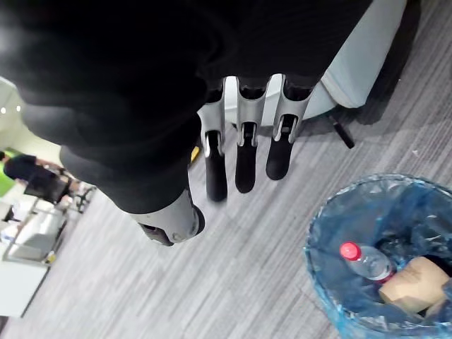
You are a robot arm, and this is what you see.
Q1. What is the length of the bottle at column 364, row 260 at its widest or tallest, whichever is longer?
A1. About 10.4 centimeters.

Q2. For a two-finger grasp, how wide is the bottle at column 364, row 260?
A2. About 6.0 centimeters.

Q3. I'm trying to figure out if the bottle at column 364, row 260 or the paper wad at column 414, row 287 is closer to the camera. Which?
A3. The paper wad.

